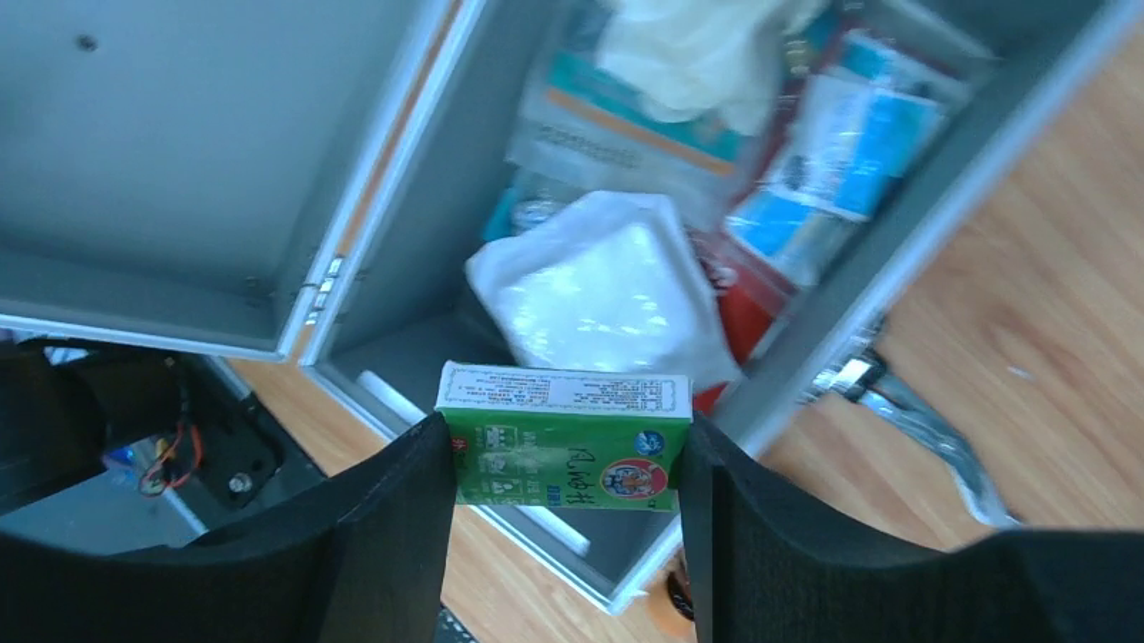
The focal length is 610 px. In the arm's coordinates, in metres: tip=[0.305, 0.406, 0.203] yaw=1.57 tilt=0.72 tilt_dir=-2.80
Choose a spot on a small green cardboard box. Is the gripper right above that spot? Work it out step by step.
Small green cardboard box: pixel (567, 435)
Going straight down, the gripper lands at: (570, 419)
Error right in the picture ≈ 0.005 m
Error up in the picture ≈ 0.002 m
Picture right, in the arm's axes = (cos(yaw), sin(yaw)) = (cos(1.57), sin(1.57)) = (0.001, 1.000)
Picture up, in the arm's axes = (-sin(yaw), cos(yaw)) = (-1.000, 0.001)
Move = error right · picture right + error up · picture up = 0.005 · (0.001, 1.000) + 0.002 · (-1.000, 0.001) = (-0.002, 0.005) m
Goal = tip + move = (0.305, 0.406) + (-0.002, 0.005) = (0.303, 0.411) m
Distance to move = √((-0.002)² + 0.005²) = 0.005 m
Lined up (within 0.02 m)? 0.005 < 0.02, so yes
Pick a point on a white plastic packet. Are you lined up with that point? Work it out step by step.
White plastic packet: pixel (593, 291)
Going straight down, the gripper lands at: (570, 419)
Error right in the picture ≈ -0.029 m, after correcting for the viewing angle (in raw pixels, the point is right of the landing spot)
Error up in the picture ≈ 0.017 m
Picture right, in the arm's axes = (cos(yaw), sin(yaw)) = (cos(1.57), sin(1.57)) = (0.001, 1.000)
Picture up, in the arm's axes = (-sin(yaw), cos(yaw)) = (-1.000, 0.001)
Move = error right · picture right + error up · picture up = -0.029 · (0.001, 1.000) + 0.017 · (-1.000, 0.001) = (-0.017, -0.029) m
Goal = tip + move = (0.305, 0.406) + (-0.017, -0.029) = (0.288, 0.377) m
Distance to move = √((-0.017)² + (-0.029)²) = 0.034 m
Lined up (within 0.02 m)? 0.034 ≥ 0.02, so no
